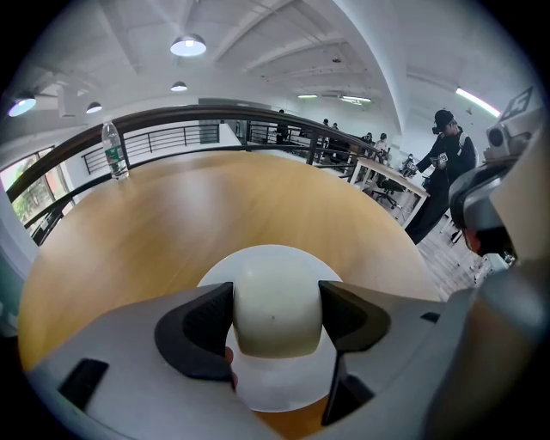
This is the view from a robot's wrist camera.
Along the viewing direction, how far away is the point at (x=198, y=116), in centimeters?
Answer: Estimated at 47.1 cm.
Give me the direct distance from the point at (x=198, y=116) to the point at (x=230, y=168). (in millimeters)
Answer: Close to 413 mm.
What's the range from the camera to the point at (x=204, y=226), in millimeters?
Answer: Around 178 mm.
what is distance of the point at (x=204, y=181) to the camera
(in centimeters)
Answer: About 29.4 cm from the camera.
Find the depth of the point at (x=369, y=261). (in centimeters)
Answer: Depth: 16.0 cm.
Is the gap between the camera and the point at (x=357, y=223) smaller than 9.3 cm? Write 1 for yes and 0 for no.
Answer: 0
